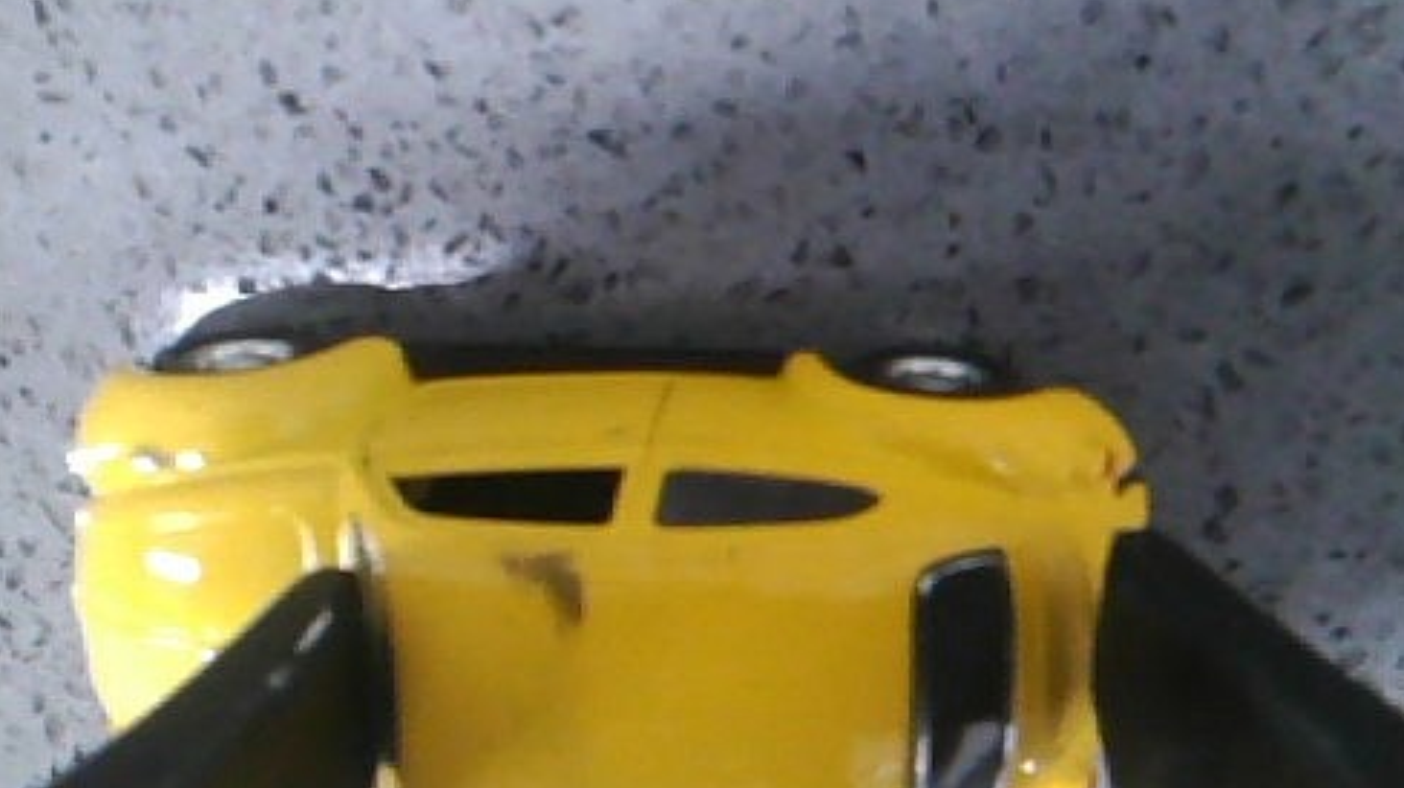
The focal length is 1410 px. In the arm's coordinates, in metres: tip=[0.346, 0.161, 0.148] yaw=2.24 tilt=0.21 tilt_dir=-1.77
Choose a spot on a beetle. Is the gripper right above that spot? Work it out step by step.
Beetle: pixel (677, 694)
Going straight down, the gripper lands at: (758, 660)
Gap right in the image ≈ -0.005 m
Gap up in the image ≈ 0.002 m
Image right, in the arm's axes = (cos(yaw), sin(yaw)) = (cos(2.24), sin(2.24)) = (-0.620, 0.784)
Image up, in the arm's axes = (-sin(yaw), cos(yaw)) = (-0.784, -0.620)
Move = gap right · image right + gap up · image up = -0.005 · (-0.620, 0.784) + 0.002 · (-0.784, -0.620) = (0.002, -0.005) m
Goal = tip + move = (0.346, 0.161) + (0.002, -0.005) = (0.348, 0.156) m
Length of the move = √(0.002² + (-0.005)²) = 0.005 m
Lined up (within 0.02 m)? 0.005 < 0.02, so yes
